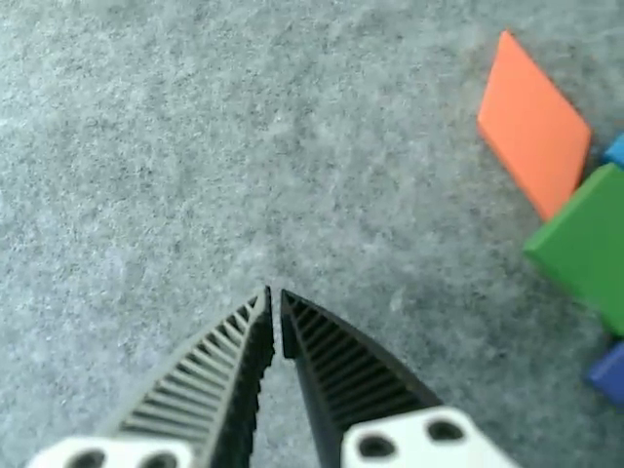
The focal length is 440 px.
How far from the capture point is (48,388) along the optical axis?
154 millimetres

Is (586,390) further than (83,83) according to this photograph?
No

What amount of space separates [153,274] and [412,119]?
102 millimetres

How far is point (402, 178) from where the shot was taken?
14.3cm

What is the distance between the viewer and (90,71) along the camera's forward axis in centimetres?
16.9

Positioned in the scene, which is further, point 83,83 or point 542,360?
point 83,83

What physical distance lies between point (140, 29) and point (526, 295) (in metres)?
0.16

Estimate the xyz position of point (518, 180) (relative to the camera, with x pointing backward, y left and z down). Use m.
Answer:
(-0.133, -0.064, -0.015)

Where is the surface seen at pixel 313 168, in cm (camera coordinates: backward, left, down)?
(-14.9, -0.3, -2.1)

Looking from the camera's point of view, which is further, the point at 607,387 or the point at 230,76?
the point at 230,76

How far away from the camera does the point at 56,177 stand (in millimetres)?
165

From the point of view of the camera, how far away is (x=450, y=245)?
0.14 meters

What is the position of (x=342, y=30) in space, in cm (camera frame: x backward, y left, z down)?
(-15.4, -1.4, -7.0)

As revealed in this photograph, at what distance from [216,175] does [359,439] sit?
0.11m

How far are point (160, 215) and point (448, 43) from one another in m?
0.11

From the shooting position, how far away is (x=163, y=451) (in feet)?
0.23

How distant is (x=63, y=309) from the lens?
157mm

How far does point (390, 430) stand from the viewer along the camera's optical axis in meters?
0.07

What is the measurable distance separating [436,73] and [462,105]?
0.01m

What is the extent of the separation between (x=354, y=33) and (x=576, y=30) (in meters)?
0.07

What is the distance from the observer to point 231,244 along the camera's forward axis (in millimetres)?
150
